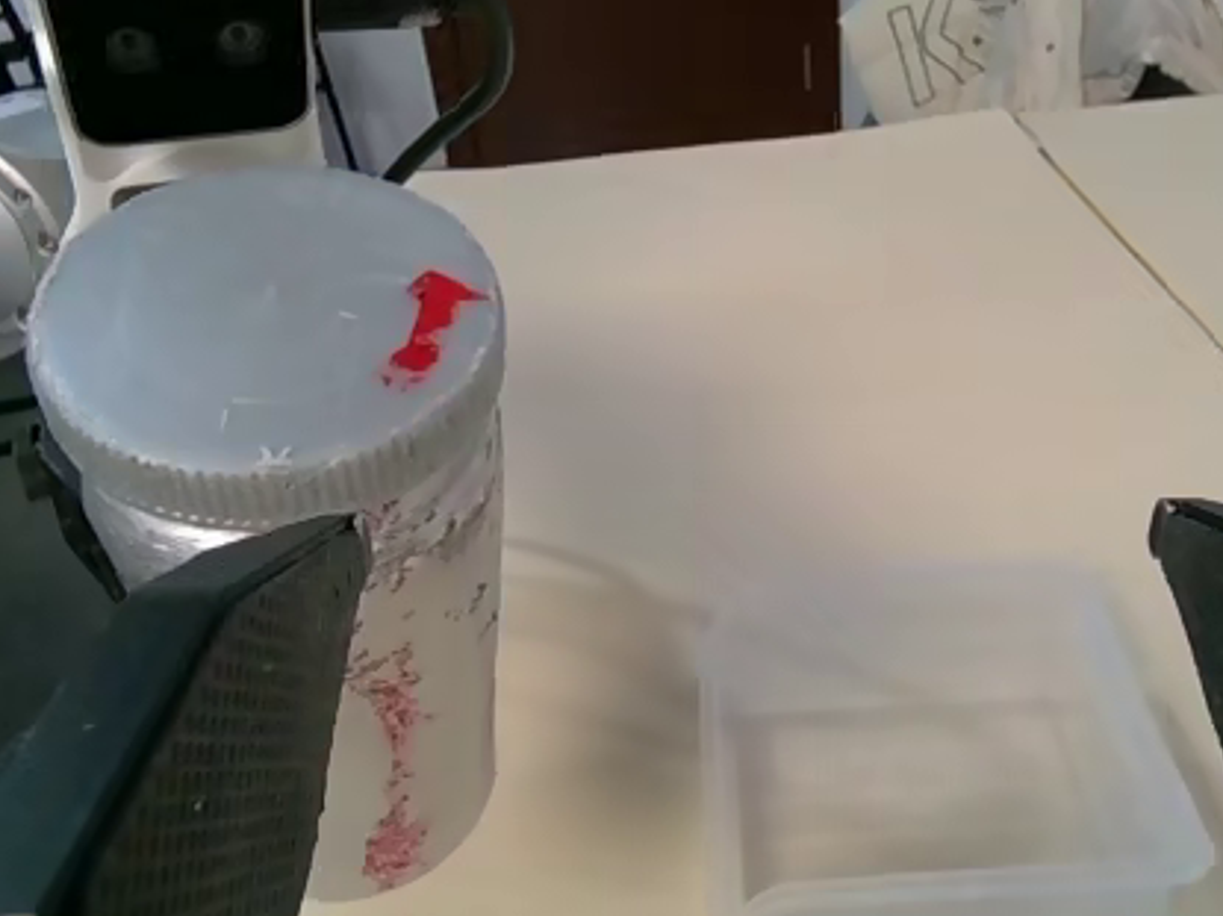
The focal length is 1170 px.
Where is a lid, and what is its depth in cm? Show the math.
Position in the image: (266, 346)
Endpoints: (33, 378), (503, 314)
Size in the image = √((503 − 33)² + (378 − 314)²) = 474 px
Real size ≈ 5.4 cm
Depth = focal length × real size ÷ size in the image = 1170 × 5.4 ÷ 474 = 13.3 cm
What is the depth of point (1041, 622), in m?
0.354
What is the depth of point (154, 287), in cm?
14.6
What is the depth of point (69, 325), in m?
0.137
